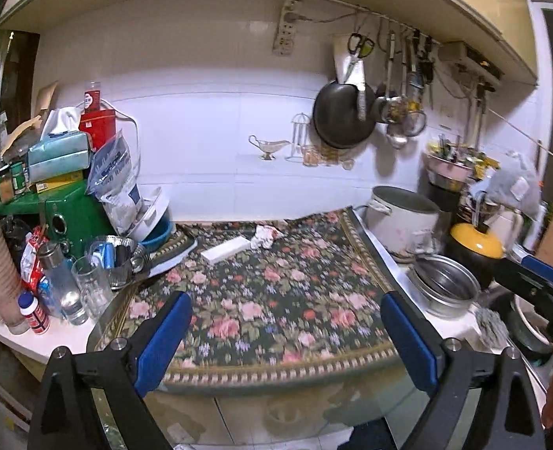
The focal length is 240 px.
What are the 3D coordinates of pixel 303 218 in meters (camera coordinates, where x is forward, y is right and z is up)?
(0.855, 0.097, 0.024)

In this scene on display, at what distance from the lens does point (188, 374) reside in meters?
0.341

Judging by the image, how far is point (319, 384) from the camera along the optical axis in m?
0.359

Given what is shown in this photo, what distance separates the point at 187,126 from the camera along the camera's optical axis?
0.650 metres

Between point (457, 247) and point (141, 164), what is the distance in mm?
1054

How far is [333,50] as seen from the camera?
23.26 inches

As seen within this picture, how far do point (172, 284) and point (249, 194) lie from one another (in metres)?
0.386

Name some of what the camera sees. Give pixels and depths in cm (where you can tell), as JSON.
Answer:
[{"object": "bench", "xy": [69, 337]}, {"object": "floral mat", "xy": [270, 308], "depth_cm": 51.4}, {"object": "white box", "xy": [229, 249], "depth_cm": 69.6}, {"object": "crumpled tissue", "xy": [264, 236], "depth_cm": 74.6}]

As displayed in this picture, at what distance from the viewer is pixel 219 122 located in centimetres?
66.3

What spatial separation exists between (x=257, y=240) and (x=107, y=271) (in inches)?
17.40

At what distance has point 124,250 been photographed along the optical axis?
54.7 centimetres

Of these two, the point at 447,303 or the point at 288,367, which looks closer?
the point at 288,367

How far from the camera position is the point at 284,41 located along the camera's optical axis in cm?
55.3

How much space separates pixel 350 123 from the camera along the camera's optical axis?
25.51 inches

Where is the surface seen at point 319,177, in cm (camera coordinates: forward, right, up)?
(80.0, 14.4, 16.1)

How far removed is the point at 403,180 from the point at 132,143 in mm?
989

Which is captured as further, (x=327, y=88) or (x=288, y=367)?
(x=327, y=88)

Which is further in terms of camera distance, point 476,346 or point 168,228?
point 168,228
